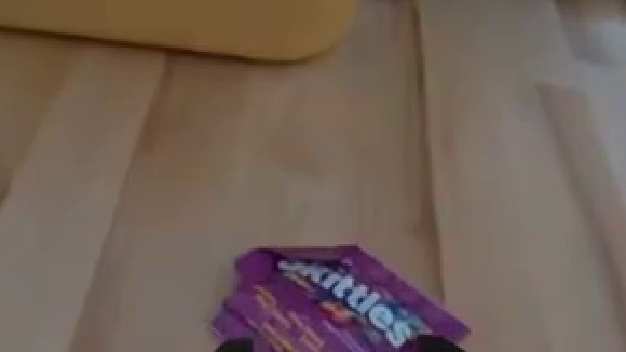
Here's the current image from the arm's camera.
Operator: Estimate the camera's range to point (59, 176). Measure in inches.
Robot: That's 12 in.
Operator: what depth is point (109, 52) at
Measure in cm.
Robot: I'd say 36 cm.
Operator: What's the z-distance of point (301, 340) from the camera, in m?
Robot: About 0.25 m.
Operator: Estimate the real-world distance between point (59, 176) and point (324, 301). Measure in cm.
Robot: The distance is about 13 cm.
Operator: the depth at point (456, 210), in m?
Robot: I'd estimate 0.32 m.
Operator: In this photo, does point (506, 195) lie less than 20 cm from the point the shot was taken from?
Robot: no
